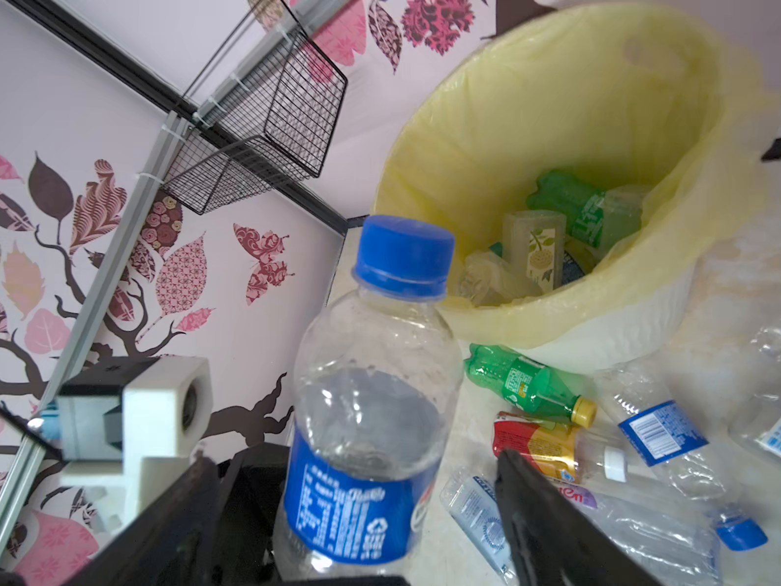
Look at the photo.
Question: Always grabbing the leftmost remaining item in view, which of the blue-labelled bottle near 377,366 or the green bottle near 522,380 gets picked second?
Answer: the green bottle

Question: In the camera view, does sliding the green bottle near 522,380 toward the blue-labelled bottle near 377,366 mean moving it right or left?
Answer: left

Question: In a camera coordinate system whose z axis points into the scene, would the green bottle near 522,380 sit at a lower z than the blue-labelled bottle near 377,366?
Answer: no

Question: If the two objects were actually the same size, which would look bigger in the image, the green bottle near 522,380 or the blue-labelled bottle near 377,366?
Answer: the blue-labelled bottle

